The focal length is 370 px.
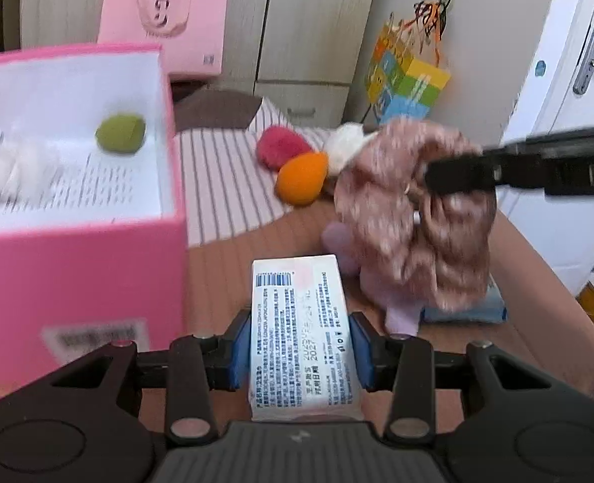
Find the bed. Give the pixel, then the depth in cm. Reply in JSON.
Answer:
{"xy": [224, 269], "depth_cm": 25.8}

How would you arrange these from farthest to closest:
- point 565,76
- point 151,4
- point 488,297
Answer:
point 151,4 → point 565,76 → point 488,297

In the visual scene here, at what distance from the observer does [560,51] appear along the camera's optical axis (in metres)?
0.543

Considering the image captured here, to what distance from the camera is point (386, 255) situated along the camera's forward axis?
187mm

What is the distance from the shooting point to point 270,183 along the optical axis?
13.94 inches

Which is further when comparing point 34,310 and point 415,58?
point 415,58

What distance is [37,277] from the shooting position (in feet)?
0.365

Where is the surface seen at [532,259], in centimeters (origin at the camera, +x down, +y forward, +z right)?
(2.1, 35.6, 26.0)

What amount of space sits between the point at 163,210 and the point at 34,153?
0.135 m

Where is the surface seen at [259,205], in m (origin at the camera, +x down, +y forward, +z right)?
(-0.031, 0.324, -0.033)

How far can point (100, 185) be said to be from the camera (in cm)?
29.5

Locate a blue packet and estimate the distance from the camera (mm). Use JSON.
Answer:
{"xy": [484, 312], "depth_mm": 257}

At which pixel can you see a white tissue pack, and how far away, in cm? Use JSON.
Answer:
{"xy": [300, 339], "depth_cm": 13.5}

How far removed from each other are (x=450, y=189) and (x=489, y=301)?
0.146 metres

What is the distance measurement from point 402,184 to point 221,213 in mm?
167

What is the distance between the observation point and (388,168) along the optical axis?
0.604ft

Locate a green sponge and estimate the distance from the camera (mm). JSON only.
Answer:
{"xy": [121, 134], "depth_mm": 331}

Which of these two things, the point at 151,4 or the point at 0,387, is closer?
the point at 0,387

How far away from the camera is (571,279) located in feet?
3.891

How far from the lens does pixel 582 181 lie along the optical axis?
104mm

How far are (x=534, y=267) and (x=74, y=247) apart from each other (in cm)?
40.4
